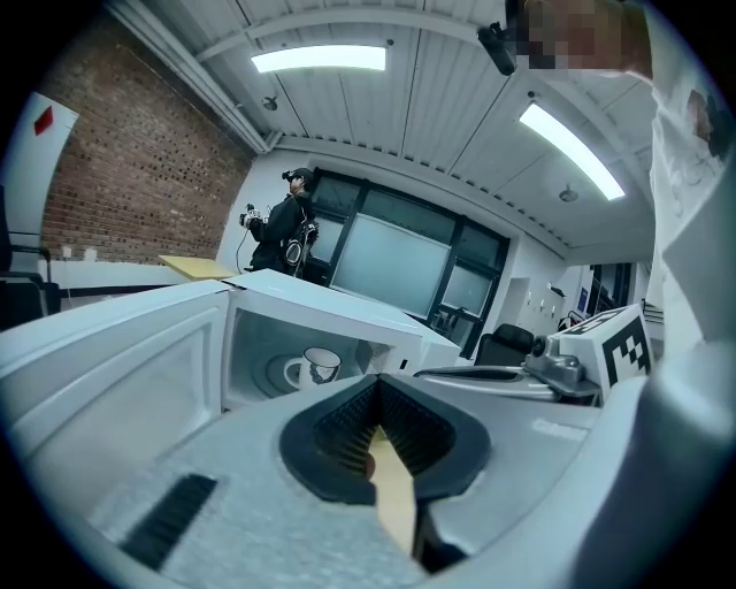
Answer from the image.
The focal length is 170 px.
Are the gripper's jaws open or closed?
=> The black jaws are apart at the near end, but their far tips appear to meet.
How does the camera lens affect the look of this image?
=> It is a wide fisheye view, with curved lines and dark, rounded corners.
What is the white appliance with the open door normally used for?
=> Heating food and drinks
How far away from the viewer does the white cup at pixel (320, 366) sit?
=> Approx. 0.3 metres
